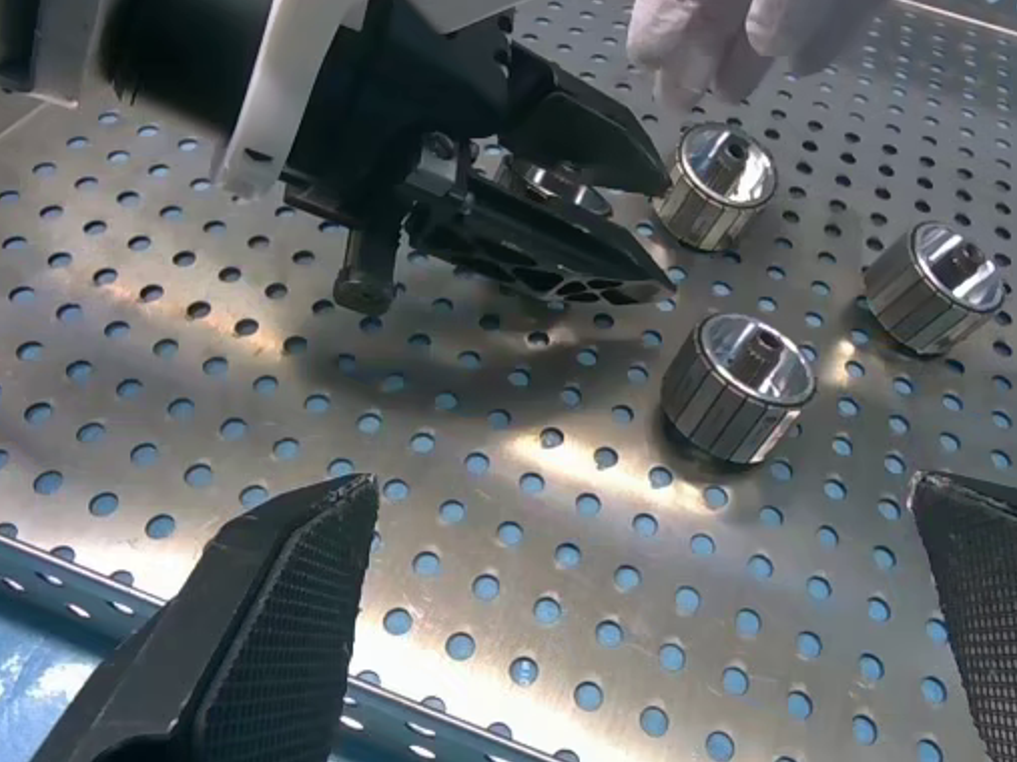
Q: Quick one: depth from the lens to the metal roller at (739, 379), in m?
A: Around 0.222 m.
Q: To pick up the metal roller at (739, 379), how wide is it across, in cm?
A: Maybe 3.8 cm.
